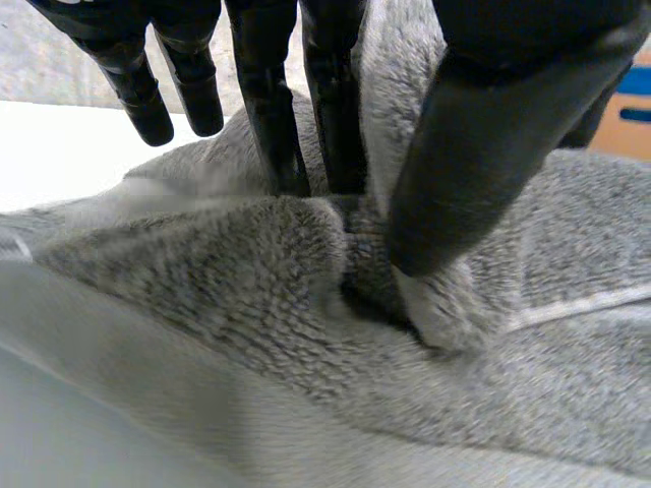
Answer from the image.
Prompt: does the spot at pixel <13, 118> sit further than 100 centimeters away from the lens
Response: No

Prompt: does the spot at pixel <230, 92> sit further than 100 centimeters away from the lens
Response: No

Prompt: does the spot at pixel <133, 155> sit further than 71 centimeters away from the lens
Response: No

Prompt: does the spot at pixel <221, 46> sit further than 30 centimeters away from the lens
Response: Yes

